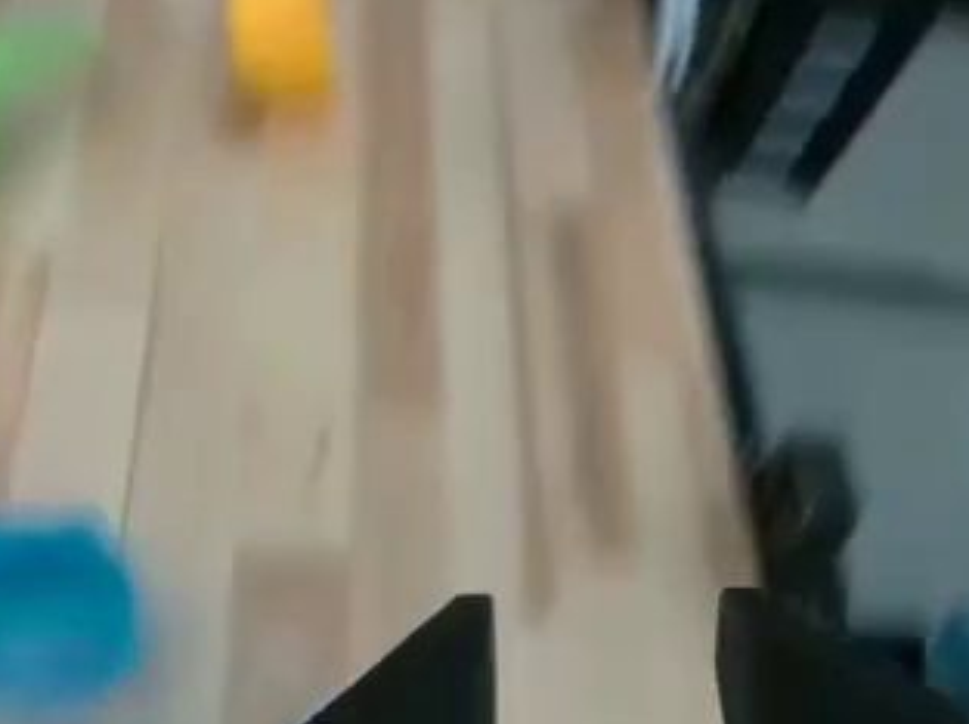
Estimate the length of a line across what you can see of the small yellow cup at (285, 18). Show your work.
True size ≈ 5.3 cm
Edge pixels: (226, 23), (331, 15)
Size in pixels = √((331 − 226)² + (23 − 15)²) = 105 px
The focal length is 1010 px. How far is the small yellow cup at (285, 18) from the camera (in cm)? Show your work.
Depth = focal length × true size / size in pixels = 1010 × 5.3 / 105 = 51.0 cm
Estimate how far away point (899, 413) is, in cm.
171.1
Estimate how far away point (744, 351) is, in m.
0.531
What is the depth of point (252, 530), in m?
0.416
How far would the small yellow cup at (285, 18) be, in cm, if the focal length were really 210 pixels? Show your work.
Depth = focal length × true size / size in pixels = 210 × 5.3 / 105 = 10.6 cm
